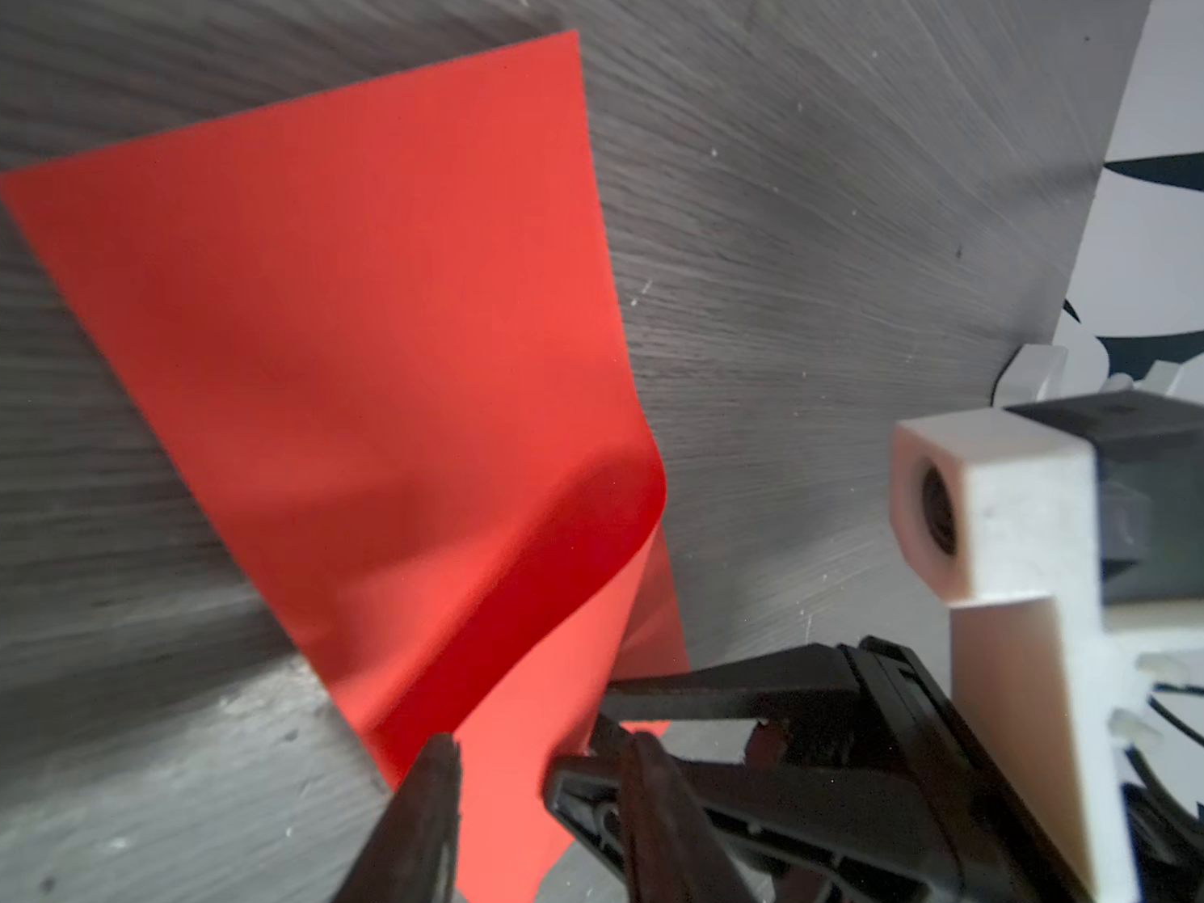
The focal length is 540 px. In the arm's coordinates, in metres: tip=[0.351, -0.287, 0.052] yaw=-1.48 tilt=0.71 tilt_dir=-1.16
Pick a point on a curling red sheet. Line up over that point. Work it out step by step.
Curling red sheet: pixel (326, 267)
Going straight down, the gripper lands at: (433, 675)
Gap right in the image ≈ -0.015 m
Gap up in the image ≈ 0.079 m
Image right, in the arm's axes = (cos(yaw), sin(yaw)) = (cos(-1.48), sin(-1.48)) = (0.091, -0.996)
Image up, in the arm's axes = (-sin(yaw), cos(yaw)) = (0.996, 0.091)
Move = gap right × image right + gap up × image up = -0.015 × (0.091, -0.996) + 0.079 × (0.996, 0.091) = (0.077, 0.022) m
New position = tip + move = (0.351, -0.287) + (0.077, 0.022) = (0.428, -0.265) m
Distance to move = √(0.077² + 0.022²) = 0.080 m
Lined up already (within 0.02 m)? 0.080 ≥ 0.02, so no
